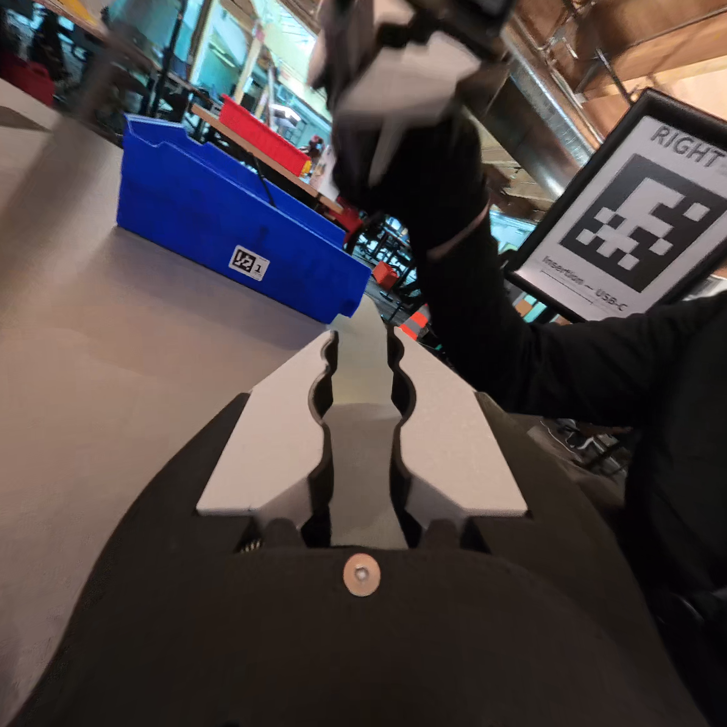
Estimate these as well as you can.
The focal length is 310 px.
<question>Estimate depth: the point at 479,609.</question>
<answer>Around 5 cm</answer>
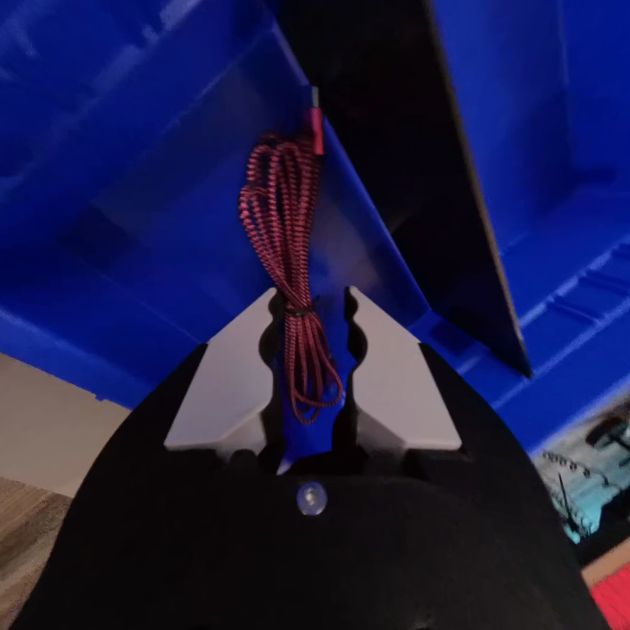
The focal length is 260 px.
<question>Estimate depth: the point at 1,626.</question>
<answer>Around 122 cm</answer>
